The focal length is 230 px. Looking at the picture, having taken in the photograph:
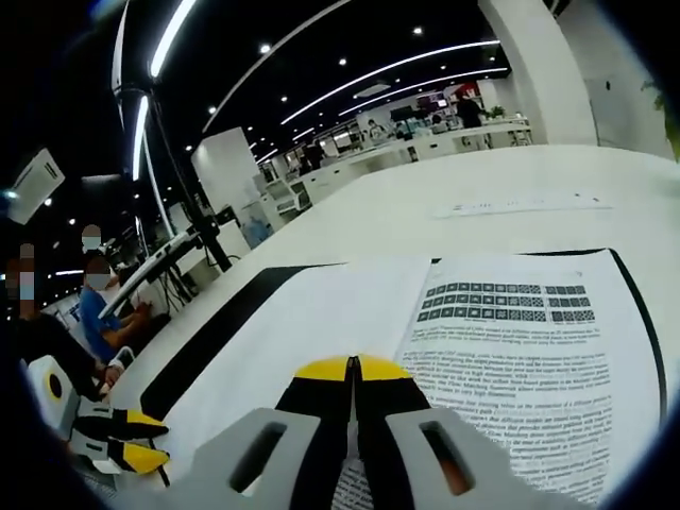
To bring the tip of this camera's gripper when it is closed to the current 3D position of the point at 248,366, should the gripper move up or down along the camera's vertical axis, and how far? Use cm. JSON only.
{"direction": "down", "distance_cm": 3.3}

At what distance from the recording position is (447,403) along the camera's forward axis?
86 mm

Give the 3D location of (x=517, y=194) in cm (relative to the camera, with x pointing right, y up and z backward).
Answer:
(26.0, 10.2, -26.3)

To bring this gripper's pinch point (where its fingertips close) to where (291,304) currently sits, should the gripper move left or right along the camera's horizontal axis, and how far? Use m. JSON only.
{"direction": "left", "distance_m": 0.067}

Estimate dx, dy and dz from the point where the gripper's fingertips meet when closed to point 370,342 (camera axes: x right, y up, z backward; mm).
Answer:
(11, 6, -21)

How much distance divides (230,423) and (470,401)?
0.525 ft

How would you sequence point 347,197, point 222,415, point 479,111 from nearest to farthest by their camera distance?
point 222,415
point 347,197
point 479,111

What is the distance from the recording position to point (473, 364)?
9.8 cm

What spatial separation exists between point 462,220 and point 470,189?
13.4 centimetres

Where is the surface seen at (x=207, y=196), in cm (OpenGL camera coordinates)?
(-322.6, 148.3, -424.4)

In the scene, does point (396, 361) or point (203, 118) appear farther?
point (203, 118)

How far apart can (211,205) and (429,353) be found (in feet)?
17.800

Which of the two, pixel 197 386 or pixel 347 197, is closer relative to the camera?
pixel 197 386

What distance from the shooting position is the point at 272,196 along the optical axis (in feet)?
10.466

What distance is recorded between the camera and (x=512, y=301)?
119mm

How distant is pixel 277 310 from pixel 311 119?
21.049 ft

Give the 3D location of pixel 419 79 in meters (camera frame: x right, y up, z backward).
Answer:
(1.943, 5.039, -4.476)

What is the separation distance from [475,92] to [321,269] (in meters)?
6.845

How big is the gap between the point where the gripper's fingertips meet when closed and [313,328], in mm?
69

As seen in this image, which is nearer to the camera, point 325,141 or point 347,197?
point 347,197

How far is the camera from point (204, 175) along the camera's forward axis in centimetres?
393.9

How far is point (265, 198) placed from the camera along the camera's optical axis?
10.763 ft

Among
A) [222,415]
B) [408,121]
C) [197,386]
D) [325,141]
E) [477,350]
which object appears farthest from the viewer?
[325,141]

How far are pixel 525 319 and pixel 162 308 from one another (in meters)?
1.884

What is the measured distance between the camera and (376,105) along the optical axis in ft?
17.270

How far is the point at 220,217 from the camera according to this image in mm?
4066

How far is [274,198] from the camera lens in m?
3.206
